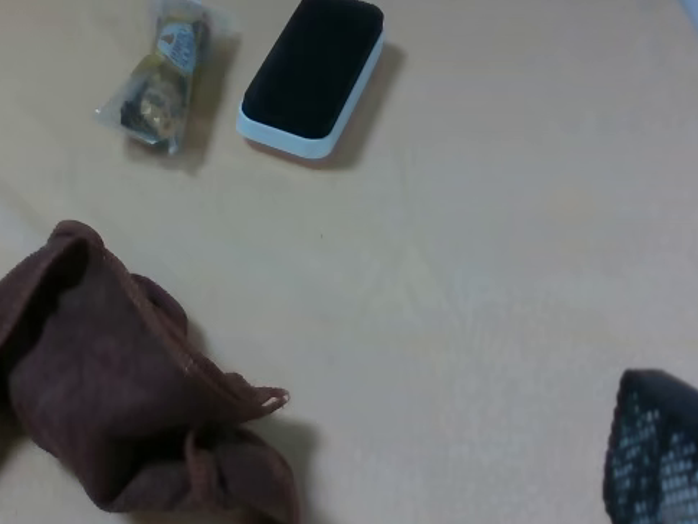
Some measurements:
(1) What's the fingertip-to-target distance if the target is the cloth @ (76, 337) in m? Round it. Answer in a sentence.
Solution: The cloth @ (76, 337) is 0.26 m away.
